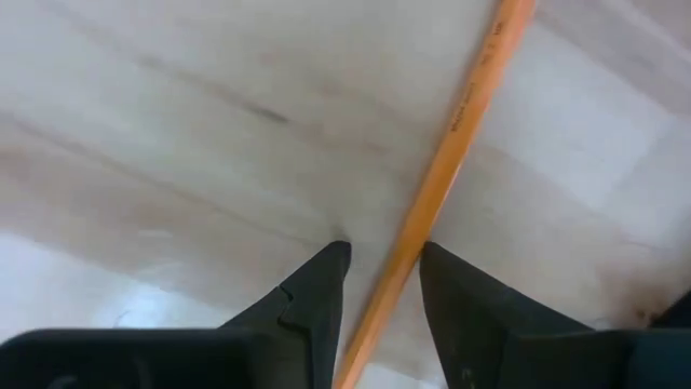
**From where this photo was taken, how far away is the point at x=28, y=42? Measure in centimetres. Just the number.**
8.2

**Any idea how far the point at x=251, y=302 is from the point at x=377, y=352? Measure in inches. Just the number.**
2.0

